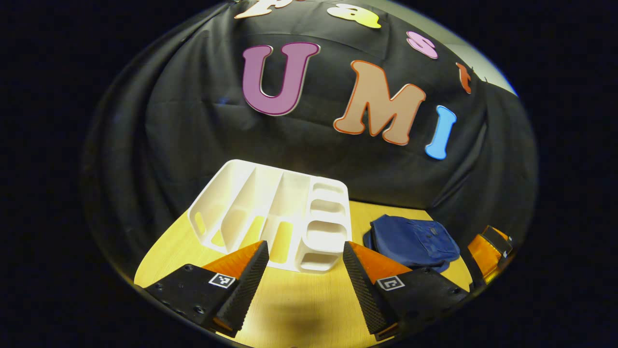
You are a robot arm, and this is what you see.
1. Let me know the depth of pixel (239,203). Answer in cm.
36.2 centimetres
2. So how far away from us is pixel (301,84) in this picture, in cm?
39.5 centimetres
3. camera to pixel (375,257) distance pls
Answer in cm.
10.7 centimetres
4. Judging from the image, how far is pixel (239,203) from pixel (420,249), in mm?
566 millimetres
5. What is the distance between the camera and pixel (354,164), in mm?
595 millimetres
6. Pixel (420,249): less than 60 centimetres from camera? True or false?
true
